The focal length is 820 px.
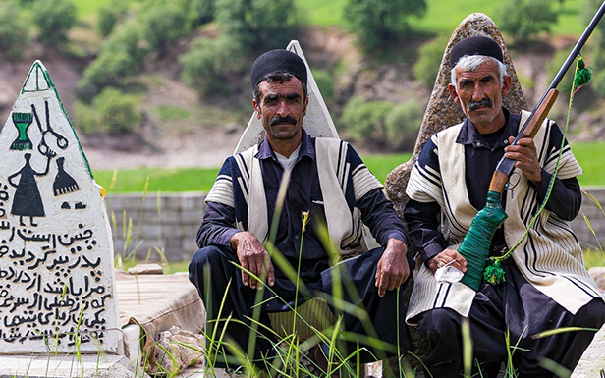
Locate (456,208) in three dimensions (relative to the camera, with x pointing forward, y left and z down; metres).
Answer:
(3.38, -0.64, 0.08)

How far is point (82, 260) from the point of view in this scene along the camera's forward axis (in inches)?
143

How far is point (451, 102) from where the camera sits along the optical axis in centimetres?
390

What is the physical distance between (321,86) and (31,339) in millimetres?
21168

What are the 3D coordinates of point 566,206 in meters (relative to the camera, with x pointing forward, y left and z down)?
(3.29, -1.06, 0.07)

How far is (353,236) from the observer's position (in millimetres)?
3501

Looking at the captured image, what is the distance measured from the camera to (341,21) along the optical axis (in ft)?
90.6

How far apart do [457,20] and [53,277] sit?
24.5 metres

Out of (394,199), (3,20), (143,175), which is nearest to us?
(394,199)

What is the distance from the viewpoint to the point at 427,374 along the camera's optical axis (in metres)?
3.31

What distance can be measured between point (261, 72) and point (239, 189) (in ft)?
1.69

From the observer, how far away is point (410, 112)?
2269 centimetres

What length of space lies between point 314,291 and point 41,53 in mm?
25992

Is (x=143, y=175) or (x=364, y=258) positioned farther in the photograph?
(x=143, y=175)

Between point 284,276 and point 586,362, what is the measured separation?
1371 millimetres

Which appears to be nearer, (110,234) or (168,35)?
(110,234)

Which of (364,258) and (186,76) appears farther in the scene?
(186,76)

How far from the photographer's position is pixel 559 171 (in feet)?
11.1

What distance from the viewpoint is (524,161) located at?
10.5 feet

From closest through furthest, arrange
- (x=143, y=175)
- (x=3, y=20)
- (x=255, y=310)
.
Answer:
1. (x=255, y=310)
2. (x=143, y=175)
3. (x=3, y=20)

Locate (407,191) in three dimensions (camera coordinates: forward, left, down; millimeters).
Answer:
(3542, -454, 13)

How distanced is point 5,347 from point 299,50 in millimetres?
1908

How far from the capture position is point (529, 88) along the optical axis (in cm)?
2294
